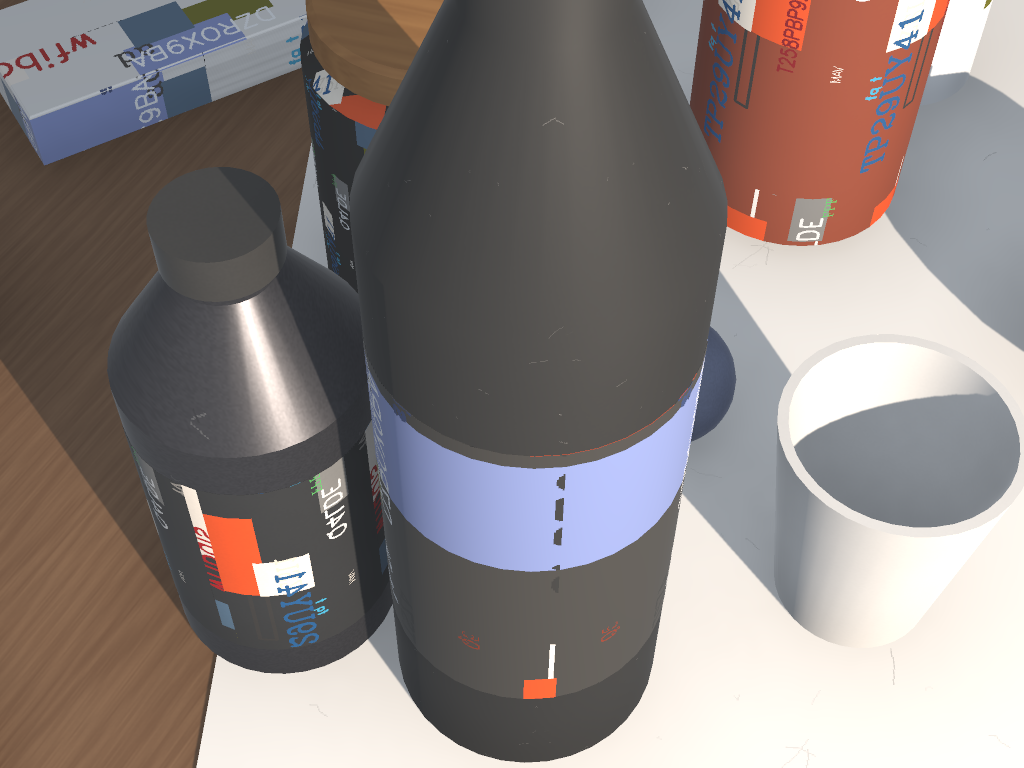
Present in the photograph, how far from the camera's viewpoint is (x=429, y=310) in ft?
0.94

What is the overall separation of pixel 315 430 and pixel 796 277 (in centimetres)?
23.8

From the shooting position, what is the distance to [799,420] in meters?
0.43

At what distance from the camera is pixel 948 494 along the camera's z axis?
443mm

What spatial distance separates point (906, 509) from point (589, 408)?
0.20 m

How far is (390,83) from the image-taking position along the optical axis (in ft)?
1.40

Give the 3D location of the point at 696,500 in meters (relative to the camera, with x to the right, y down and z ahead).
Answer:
(0.059, 0.037, 0.484)

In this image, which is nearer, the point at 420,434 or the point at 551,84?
the point at 551,84

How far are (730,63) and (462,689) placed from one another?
0.743 ft

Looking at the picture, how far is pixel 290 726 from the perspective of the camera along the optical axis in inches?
17.12

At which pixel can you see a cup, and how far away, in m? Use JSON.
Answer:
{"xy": [892, 466], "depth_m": 0.456}

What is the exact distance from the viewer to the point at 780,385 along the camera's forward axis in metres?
0.51

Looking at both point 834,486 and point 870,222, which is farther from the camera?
point 870,222

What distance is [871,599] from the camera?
0.42 meters

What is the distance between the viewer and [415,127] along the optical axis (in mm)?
276

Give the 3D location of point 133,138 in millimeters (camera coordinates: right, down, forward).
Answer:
(-146, -95, 586)

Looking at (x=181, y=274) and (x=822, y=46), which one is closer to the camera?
(x=181, y=274)
